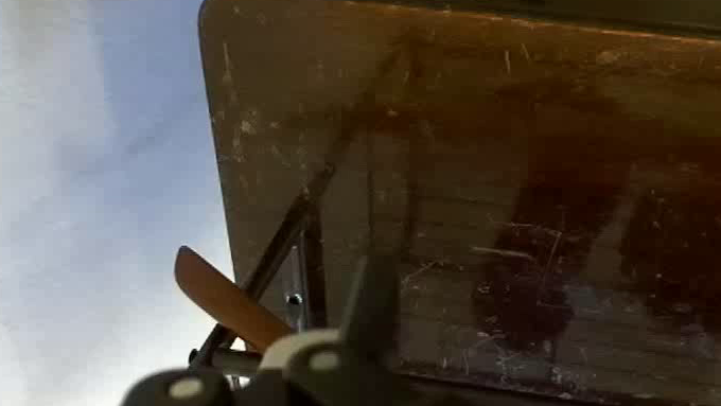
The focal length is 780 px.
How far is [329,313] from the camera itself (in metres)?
0.608

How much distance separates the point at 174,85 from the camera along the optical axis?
0.903m

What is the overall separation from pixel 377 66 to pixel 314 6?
0.050 meters

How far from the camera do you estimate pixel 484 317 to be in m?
0.571

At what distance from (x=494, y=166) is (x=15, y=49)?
1.377ft

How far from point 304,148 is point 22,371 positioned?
0.403 meters

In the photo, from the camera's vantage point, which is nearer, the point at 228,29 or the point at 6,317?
the point at 228,29

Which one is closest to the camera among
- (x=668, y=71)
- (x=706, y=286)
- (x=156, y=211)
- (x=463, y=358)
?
(x=668, y=71)

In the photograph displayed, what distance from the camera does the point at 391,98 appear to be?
478 millimetres

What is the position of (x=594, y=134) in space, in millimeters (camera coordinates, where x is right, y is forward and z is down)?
(141, 455, -42)

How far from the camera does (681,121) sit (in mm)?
434

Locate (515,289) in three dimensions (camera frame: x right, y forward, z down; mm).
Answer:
(111, 546, 62)

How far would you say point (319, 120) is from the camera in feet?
1.645

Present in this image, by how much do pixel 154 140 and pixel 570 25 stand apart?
573 millimetres

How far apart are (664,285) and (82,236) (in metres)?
0.556

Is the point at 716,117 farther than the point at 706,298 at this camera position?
No

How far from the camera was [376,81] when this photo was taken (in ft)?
1.554

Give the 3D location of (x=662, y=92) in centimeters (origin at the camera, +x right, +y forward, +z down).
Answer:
(17.3, 42.7, -6.3)

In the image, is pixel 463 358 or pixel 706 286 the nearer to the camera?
pixel 706 286

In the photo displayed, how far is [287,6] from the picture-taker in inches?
18.16

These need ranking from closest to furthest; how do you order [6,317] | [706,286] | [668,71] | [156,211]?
[668,71] < [706,286] < [6,317] < [156,211]

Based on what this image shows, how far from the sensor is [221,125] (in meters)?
0.521

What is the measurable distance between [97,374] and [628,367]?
0.564 metres
